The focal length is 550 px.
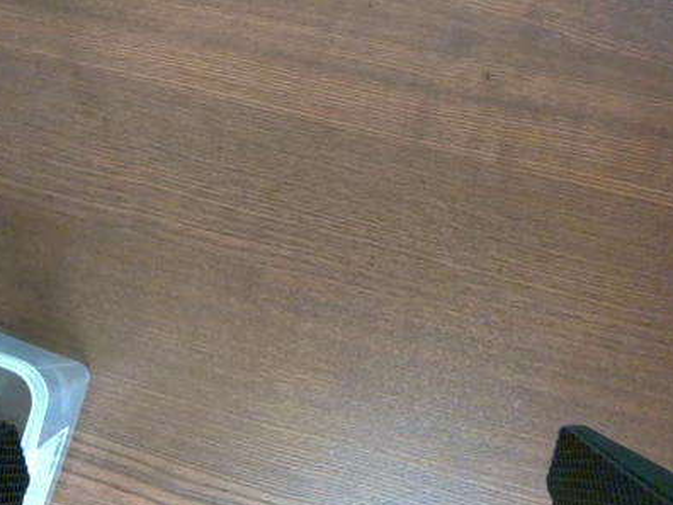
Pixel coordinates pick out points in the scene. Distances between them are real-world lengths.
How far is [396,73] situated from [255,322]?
0.648ft

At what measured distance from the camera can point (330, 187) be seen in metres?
0.378

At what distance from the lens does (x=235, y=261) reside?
1.204 ft

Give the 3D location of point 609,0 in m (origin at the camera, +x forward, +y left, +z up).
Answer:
(0.409, -0.193, 0.180)

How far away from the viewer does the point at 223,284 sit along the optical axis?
0.365 metres

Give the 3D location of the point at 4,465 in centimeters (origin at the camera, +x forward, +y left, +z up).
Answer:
(8.5, 5.4, -3.5)

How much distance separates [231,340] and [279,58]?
19.8cm

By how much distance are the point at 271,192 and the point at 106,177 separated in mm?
114

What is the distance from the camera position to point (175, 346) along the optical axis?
1.174ft

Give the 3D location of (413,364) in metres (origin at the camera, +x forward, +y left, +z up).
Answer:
(0.371, -0.050, -0.074)

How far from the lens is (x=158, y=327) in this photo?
1.174 feet

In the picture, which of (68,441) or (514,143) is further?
(514,143)

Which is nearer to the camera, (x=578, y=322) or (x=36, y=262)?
(x=36, y=262)

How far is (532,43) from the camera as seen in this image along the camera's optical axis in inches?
15.80

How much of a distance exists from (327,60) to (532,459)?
0.988ft

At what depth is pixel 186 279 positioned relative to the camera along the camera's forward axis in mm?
363

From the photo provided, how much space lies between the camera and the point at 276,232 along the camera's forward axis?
371mm

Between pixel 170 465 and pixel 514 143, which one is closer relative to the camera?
pixel 170 465

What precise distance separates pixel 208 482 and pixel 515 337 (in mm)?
223

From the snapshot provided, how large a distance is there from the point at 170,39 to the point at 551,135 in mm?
274

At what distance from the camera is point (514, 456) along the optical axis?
37.2 cm
